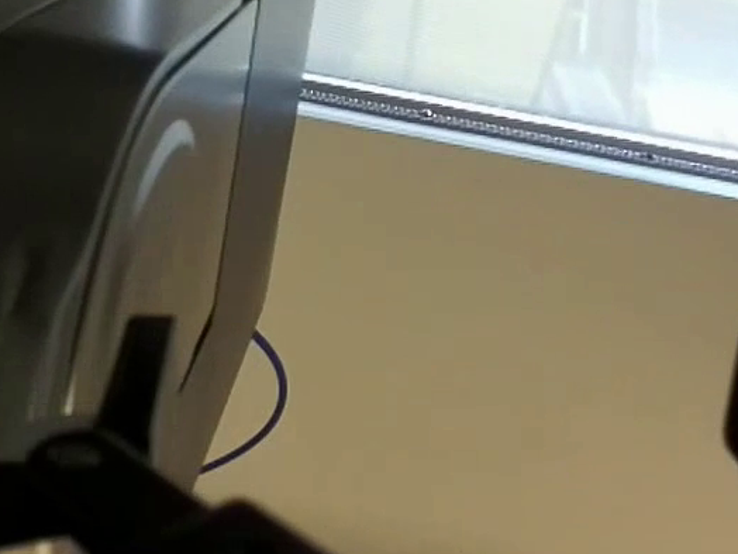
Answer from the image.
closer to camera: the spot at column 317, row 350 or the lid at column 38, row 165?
lid at column 38, row 165
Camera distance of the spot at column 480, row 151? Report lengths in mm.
880
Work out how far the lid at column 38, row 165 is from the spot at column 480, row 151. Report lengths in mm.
721
